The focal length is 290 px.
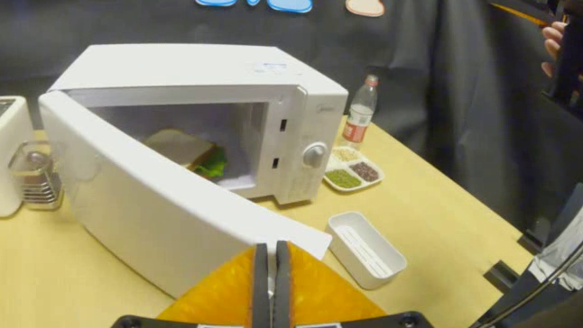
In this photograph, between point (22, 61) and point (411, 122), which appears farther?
point (411, 122)

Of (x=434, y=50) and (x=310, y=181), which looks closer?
(x=310, y=181)

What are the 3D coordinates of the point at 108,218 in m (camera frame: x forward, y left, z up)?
(0.270, 0.197, -0.078)

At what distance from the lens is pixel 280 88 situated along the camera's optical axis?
0.427 metres

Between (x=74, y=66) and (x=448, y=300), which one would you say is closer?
(x=74, y=66)

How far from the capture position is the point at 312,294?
0.340ft

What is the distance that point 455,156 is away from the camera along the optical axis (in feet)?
3.545

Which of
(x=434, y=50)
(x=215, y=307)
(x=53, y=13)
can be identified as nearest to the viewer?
(x=215, y=307)

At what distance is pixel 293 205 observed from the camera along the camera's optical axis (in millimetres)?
596

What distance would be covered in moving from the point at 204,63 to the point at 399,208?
549 mm

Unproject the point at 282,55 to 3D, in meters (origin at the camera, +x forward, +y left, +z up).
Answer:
(0.580, 0.018, 0.264)

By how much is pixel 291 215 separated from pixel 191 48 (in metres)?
0.442

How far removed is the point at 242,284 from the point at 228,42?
0.772 meters

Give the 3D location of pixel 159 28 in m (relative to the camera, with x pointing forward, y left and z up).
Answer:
(0.598, 0.335, 0.381)

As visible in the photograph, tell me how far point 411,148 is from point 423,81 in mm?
339

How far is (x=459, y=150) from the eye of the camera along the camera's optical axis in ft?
3.550

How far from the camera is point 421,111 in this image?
3.780 feet

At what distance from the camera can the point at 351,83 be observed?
3.241ft

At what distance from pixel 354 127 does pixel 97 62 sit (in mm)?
643

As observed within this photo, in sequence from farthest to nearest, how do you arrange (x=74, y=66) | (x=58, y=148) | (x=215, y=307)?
(x=74, y=66), (x=58, y=148), (x=215, y=307)

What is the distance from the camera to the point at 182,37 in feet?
2.123

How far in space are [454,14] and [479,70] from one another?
27.3 centimetres

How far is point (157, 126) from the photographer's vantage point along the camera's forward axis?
1.816 feet
